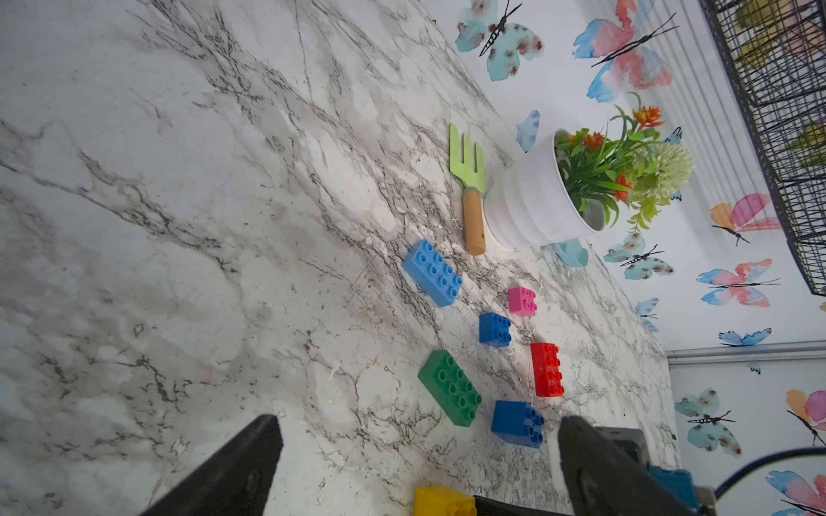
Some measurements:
the green brick seen at (443, 377), width
=> around 3.5 cm
What width must the gripper clear to close on the light-blue studded plastic brick seen at (434, 274)?
=> around 3.5 cm
What's the real length of the green brick seen at (443, 377), longest dimension?
=> around 6.8 cm
longest dimension the light-blue studded plastic brick seen at (434, 274)
=> around 6.8 cm
Depth to the green brick seen at (443, 377), please.
=> around 26.3 cm
How much distance separates the camera from the yellow brick seen at (440, 500)?
=> around 21.5 cm
